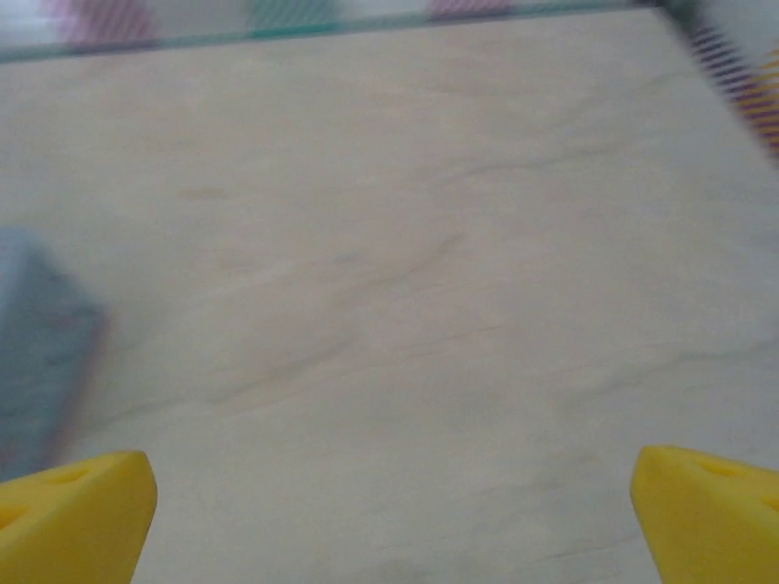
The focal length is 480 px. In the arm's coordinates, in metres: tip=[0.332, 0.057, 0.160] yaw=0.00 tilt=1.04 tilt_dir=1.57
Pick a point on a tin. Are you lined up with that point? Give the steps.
Tin: pixel (37, 347)
Spot straight below the gripper: (391, 549)
Error right in the picture ≈ -0.184 m
Error up in the picture ≈ 0.091 m
Picture right, in the arm's axes = (cos(yaw), sin(yaw)) = (cos(0.00), sin(0.00)) = (1.000, 0.000)
Picture up, in the arm's axes = (-sin(yaw), cos(yaw)) = (0.000, 1.000)
Move = error right * picture right + error up * picture up = -0.184 * (1.000, 0.000) + 0.091 * (0.000, 1.000) = (-0.184, 0.091) m
Target = tip + move = (0.332, 0.057) + (-0.184, 0.091) = (0.148, 0.148) m
Length of the move = sqrt((-0.184)^2 + 0.091^2) = 0.205 m
Lined up (within 0.02 m)? 0.205 >= 0.02, so no
